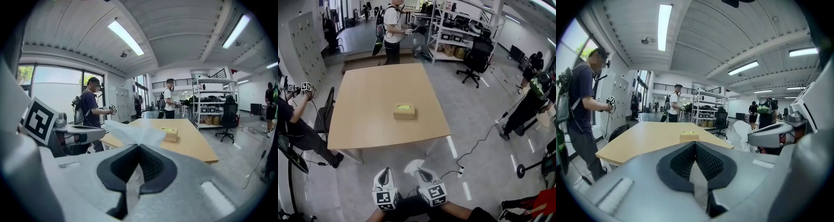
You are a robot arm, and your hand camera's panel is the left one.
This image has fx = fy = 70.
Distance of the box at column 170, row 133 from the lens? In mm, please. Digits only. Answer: 457
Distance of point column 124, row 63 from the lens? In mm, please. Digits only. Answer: 2261
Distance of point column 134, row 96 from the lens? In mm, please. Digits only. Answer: 4112
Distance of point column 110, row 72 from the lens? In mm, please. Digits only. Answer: 2392
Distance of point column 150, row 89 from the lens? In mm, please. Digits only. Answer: 5110
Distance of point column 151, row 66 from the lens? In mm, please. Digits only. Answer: 2555
